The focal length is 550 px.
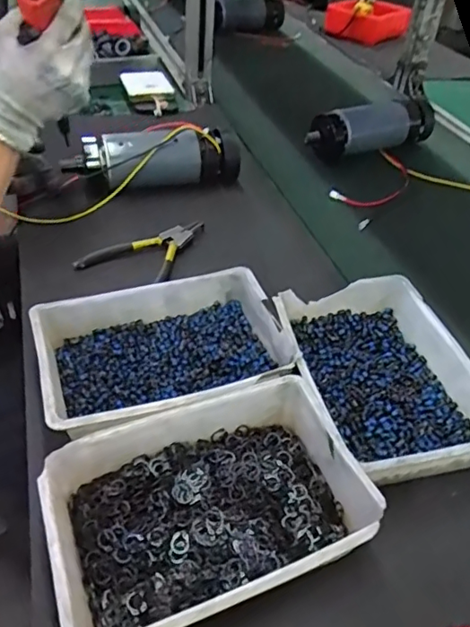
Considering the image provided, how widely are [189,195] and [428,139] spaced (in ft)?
1.546

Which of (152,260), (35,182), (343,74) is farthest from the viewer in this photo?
(343,74)

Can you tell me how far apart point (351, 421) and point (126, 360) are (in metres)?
0.205

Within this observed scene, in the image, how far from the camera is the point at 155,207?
74.2 centimetres

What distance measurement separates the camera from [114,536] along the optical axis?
36.2cm

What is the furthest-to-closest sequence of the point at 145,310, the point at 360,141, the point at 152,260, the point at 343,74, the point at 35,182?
the point at 343,74, the point at 360,141, the point at 35,182, the point at 152,260, the point at 145,310

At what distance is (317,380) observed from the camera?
19.08 inches

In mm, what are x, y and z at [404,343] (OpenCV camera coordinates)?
(166, 29, 531)

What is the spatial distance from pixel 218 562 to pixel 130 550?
5.9 centimetres

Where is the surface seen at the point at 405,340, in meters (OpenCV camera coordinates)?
(0.168, 0.027, 0.533)

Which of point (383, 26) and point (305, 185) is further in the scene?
point (383, 26)

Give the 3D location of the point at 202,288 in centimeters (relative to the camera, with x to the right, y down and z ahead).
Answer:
(-3.2, -2.4, 53.7)

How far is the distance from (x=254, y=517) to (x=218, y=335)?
0.628ft

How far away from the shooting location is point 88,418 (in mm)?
394

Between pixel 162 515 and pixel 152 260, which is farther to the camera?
pixel 152 260

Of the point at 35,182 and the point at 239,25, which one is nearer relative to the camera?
the point at 35,182

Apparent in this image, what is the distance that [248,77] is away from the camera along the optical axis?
137.5 centimetres

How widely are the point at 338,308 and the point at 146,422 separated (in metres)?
0.242

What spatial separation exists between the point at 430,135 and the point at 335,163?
0.736ft

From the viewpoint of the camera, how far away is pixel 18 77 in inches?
20.33

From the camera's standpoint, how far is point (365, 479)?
1.205ft

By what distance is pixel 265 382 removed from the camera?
0.430m

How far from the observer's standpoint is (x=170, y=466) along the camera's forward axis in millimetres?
398
